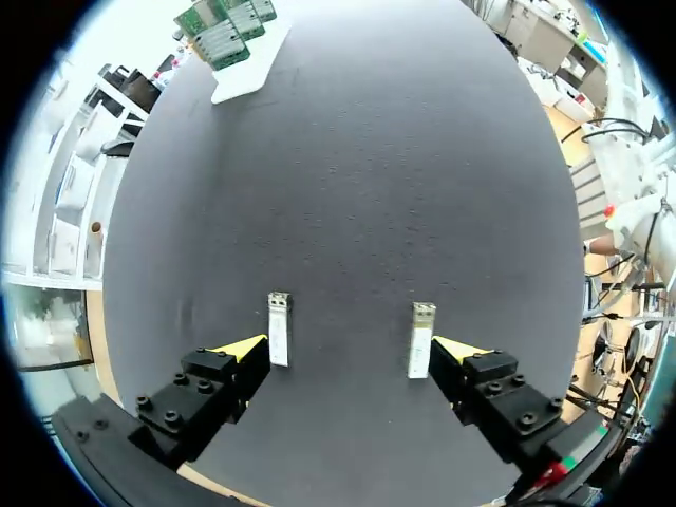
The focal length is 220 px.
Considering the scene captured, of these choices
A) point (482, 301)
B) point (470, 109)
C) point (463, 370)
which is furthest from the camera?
point (470, 109)

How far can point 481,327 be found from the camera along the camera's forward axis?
142mm

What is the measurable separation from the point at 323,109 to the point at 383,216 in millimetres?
126

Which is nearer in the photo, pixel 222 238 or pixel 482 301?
pixel 482 301

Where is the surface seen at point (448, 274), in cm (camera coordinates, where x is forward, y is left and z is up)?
(15.1, -7.3, -1.2)

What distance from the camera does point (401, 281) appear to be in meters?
0.154

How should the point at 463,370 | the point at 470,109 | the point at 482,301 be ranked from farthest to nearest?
1. the point at 470,109
2. the point at 482,301
3. the point at 463,370

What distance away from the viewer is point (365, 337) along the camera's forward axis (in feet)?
0.495

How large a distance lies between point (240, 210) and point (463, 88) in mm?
270

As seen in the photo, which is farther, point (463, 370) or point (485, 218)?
point (485, 218)

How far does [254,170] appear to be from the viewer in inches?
7.04

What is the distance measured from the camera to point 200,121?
20.2cm

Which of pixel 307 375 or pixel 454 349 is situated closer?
pixel 454 349

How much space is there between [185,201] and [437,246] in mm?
247

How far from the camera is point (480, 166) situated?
0.159 m

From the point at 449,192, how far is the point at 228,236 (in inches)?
7.39

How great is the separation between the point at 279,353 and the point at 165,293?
14.6cm

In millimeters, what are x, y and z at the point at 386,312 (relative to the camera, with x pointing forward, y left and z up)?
(152, -27, -38)

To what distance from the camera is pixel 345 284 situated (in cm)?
15.8

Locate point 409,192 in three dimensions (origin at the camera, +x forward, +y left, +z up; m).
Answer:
(0.162, -0.047, 0.051)

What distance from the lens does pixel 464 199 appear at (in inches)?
6.19

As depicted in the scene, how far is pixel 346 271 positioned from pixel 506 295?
13.0 cm

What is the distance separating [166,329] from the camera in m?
0.167
